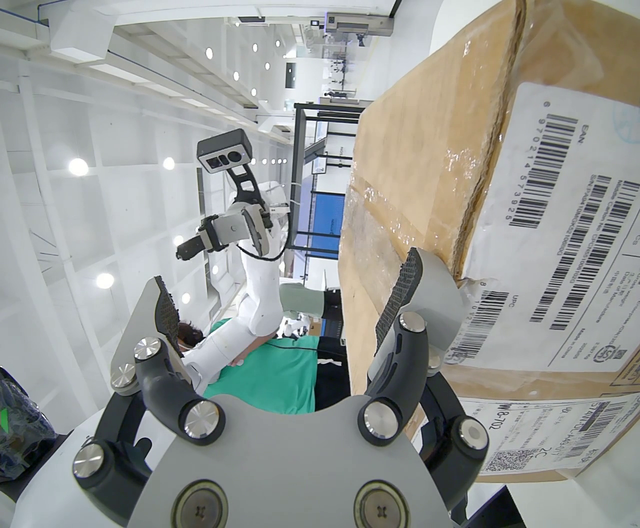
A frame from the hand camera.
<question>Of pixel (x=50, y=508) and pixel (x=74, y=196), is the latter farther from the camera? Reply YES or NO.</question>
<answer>YES</answer>
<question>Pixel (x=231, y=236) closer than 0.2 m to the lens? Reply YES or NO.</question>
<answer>NO</answer>
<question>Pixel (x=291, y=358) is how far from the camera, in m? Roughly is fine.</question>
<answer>approximately 0.9 m</answer>
